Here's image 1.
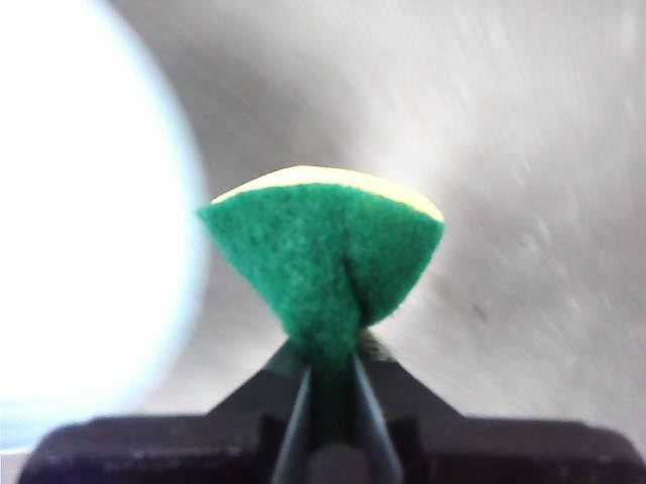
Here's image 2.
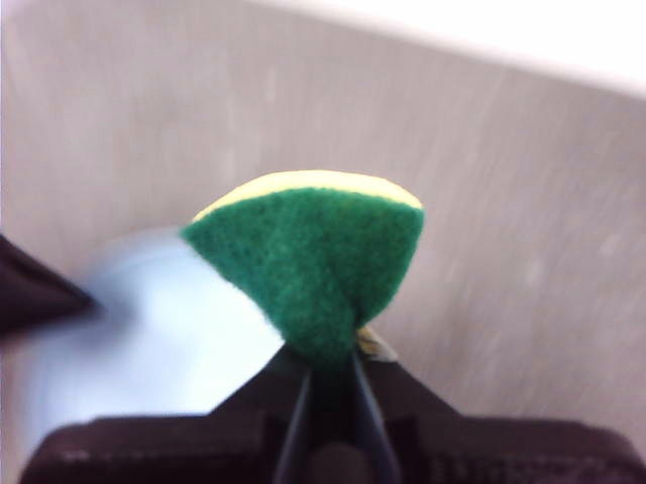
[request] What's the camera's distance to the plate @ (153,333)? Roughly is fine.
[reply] 36 centimetres
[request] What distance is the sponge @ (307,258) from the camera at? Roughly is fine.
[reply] 10 centimetres
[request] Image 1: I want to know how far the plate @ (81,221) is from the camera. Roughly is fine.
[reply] 28 centimetres
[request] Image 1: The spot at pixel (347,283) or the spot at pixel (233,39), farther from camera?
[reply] the spot at pixel (233,39)
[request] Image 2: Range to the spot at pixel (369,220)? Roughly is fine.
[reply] 11 centimetres
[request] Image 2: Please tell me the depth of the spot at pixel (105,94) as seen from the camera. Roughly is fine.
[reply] 54 centimetres
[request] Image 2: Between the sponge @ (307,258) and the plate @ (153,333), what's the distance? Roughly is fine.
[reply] 29 centimetres
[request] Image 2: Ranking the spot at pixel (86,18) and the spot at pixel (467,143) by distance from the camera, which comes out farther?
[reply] the spot at pixel (86,18)
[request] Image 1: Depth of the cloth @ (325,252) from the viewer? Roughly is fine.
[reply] 10 centimetres
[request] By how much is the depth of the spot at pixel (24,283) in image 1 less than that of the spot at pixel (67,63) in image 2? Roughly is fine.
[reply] 30 centimetres
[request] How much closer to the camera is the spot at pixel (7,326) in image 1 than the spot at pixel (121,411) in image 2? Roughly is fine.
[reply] 5 centimetres
